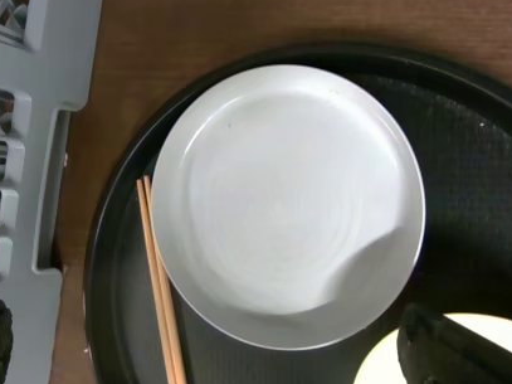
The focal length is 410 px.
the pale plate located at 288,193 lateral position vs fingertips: Right by 2 inches
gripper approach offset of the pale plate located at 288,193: 7 inches
